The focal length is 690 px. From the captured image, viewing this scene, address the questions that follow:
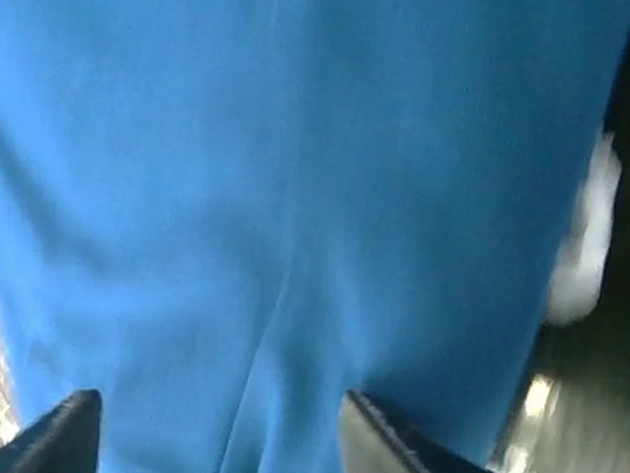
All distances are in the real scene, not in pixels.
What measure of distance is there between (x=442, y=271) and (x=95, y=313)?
12.3 cm

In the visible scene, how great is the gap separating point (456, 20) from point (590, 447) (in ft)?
0.267

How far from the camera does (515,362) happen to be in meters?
0.131

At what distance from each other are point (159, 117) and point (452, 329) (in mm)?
83

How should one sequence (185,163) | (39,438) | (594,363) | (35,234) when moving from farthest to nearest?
(35,234)
(185,163)
(594,363)
(39,438)

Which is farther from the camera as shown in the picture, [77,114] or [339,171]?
[77,114]

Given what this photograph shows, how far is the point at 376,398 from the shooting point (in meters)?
0.145

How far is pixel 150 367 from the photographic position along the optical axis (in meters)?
0.199

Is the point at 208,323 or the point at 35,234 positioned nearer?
the point at 208,323

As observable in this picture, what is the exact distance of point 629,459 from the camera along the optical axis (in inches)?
5.04

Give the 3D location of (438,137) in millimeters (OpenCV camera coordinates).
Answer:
(20, -16, 118)

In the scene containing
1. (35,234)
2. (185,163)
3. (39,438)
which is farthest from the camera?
(35,234)

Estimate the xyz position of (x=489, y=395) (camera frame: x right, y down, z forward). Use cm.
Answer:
(3.4, 3.1, 13.5)

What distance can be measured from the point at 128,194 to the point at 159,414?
0.233 feet

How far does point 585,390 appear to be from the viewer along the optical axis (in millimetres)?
128

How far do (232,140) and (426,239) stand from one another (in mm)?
49

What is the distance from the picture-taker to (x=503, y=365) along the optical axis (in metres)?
0.131

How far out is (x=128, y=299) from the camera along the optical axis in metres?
0.193

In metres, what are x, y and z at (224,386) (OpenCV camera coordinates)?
(-0.025, 0.040, 0.180)

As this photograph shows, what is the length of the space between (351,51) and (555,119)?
0.117 ft

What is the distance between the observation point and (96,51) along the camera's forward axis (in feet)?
0.547

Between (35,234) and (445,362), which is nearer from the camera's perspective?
(445,362)

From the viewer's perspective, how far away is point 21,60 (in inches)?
7.34
